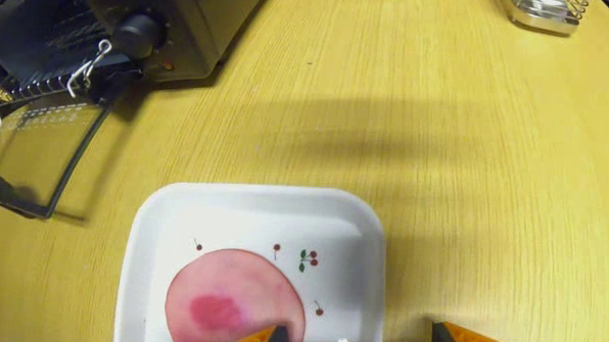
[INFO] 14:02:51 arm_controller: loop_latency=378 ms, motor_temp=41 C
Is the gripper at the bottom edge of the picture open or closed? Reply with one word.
Open
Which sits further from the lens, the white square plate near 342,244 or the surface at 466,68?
the surface at 466,68
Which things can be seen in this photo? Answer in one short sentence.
A white tray with a cherry pattern, a round pink item, a black toaster oven with its door open, a metal object, and orange-and-black gripper tips are in view on a wooden surface.
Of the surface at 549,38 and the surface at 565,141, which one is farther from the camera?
the surface at 549,38
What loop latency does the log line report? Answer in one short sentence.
The log line reports a loop latency of 378 ms.
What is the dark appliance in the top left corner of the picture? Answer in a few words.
A toaster oven with its door open
